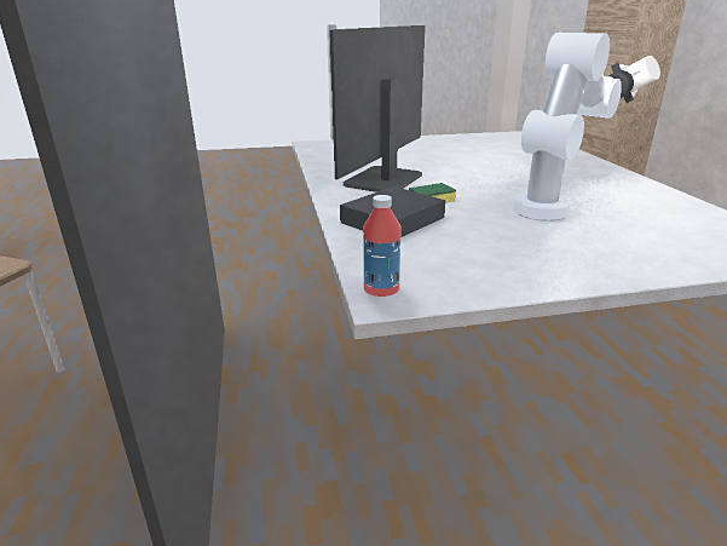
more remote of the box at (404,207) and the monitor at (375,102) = monitor
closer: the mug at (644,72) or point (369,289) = point (369,289)
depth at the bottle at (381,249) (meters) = 0.85
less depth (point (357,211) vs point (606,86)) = point (357,211)
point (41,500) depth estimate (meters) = 1.50
